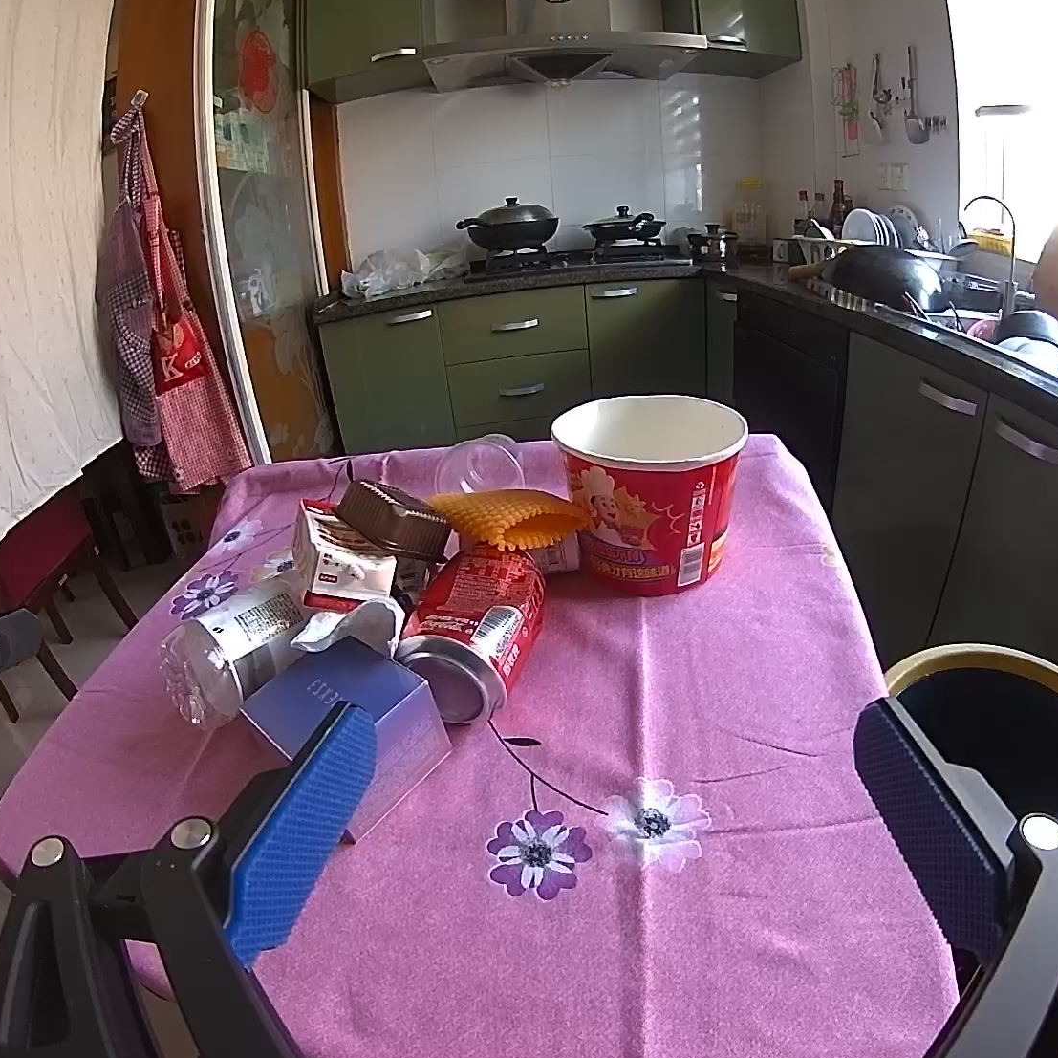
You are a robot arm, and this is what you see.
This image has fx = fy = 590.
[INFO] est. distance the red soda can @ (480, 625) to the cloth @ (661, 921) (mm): 169
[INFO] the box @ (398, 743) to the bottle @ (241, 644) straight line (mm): 112
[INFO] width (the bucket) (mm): 98
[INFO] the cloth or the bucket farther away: bucket
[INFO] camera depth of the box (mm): 252
